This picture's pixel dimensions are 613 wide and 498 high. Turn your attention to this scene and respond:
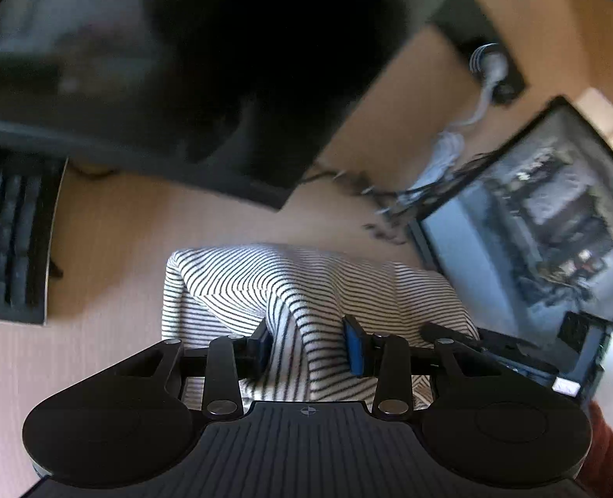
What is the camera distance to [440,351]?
8.7 cm

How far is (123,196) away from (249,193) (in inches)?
5.27

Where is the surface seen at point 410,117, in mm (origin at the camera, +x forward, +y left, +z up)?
(399, -160, 205)

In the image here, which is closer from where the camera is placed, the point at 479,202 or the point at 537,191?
the point at 537,191

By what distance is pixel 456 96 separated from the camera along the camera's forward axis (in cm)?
36.7

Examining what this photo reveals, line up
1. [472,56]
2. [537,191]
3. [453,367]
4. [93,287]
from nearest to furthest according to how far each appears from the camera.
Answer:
[453,367] < [93,287] < [472,56] < [537,191]

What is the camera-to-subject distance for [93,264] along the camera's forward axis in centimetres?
18.2

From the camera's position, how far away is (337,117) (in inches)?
6.78

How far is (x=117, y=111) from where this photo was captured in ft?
0.408

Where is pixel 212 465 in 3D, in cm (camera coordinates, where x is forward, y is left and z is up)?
(4.0, 1.8, -4.0)

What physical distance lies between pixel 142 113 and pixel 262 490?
0.175 m

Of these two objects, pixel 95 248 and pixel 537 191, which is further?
pixel 537 191

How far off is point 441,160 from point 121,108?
496mm

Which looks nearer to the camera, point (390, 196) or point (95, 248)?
point (95, 248)

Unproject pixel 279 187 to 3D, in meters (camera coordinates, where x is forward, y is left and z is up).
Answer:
(0.206, 0.020, 0.044)

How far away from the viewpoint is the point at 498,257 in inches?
15.77

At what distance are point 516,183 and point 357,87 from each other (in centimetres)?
38.8

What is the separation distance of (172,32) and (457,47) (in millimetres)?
374

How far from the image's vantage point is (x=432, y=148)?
46.3cm

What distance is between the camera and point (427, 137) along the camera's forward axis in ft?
1.438

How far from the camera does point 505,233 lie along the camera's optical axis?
1.323ft

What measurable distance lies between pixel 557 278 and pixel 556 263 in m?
0.022

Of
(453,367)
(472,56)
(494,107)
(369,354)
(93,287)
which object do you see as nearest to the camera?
(453,367)
